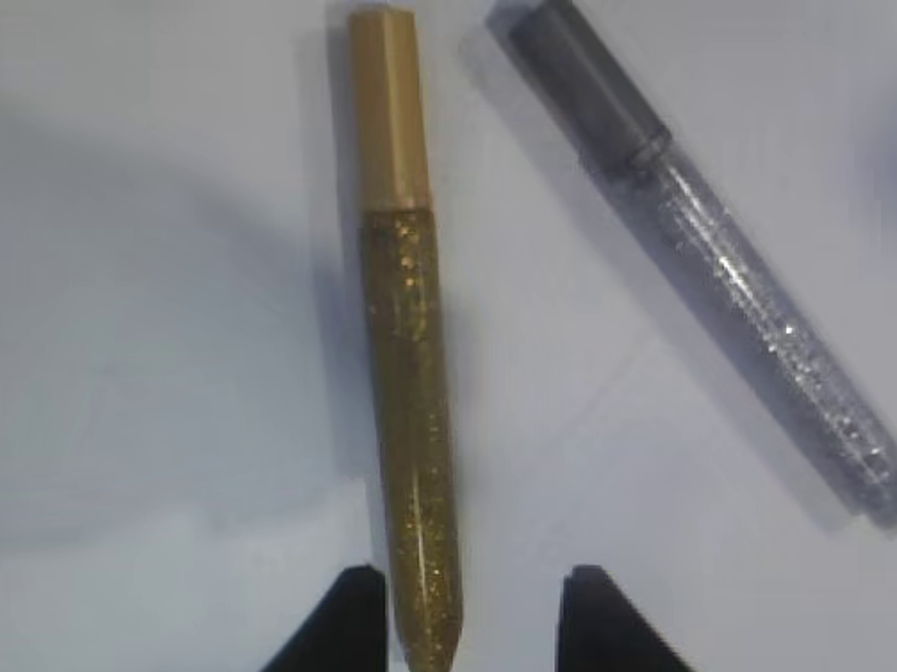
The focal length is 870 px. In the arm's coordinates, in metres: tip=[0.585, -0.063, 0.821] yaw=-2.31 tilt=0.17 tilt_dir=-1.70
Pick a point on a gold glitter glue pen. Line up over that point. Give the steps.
Gold glitter glue pen: at (411, 359)
Spot straight below the gripper: (438, 496)
Error right in the image ≈ -0.005 m
Error up in the image ≈ 0.026 m
Image right, in the arm's axes = (cos(yaw), sin(yaw)) = (cos(-2.31), sin(-2.31)) = (-0.674, -0.739)
Image up, in the arm's axes = (-sin(yaw), cos(yaw)) = (0.739, -0.674)
Move = error right × image right + error up × image up = -0.005 × (-0.674, -0.739) + 0.026 × (0.739, -0.674) = (0.023, -0.014) m
New position = tip + move = (0.585, -0.063) + (0.023, -0.014) = (0.608, -0.077) m
Distance to move = √(0.023² + (-0.014)²) = 0.027 m
Lined up already (within 0.02 m)? 0.027 ≥ 0.02, so no
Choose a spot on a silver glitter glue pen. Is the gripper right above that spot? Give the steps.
Silver glitter glue pen: at (726, 286)
Spot straight below the gripper: (438, 496)
Error right in the image ≈ 0.058 m
Error up in the image ≈ 0.038 m
Image right, in the arm's axes = (cos(yaw), sin(yaw)) = (cos(-2.31), sin(-2.31)) = (-0.674, -0.739)
Image up, in the arm's axes = (-sin(yaw), cos(yaw)) = (0.739, -0.674)
Move = error right × image right + error up × image up = 0.058 × (-0.674, -0.739) + 0.038 × (0.739, -0.674) = (-0.011, -0.068) m
New position = tip + move = (0.585, -0.063) + (-0.011, -0.068) = (0.574, -0.131) m
Distance to move = √((-0.011)² + (-0.068)²) = 0.069 m
Lined up (within 0.02 m)? 0.069 ≥ 0.02, so no
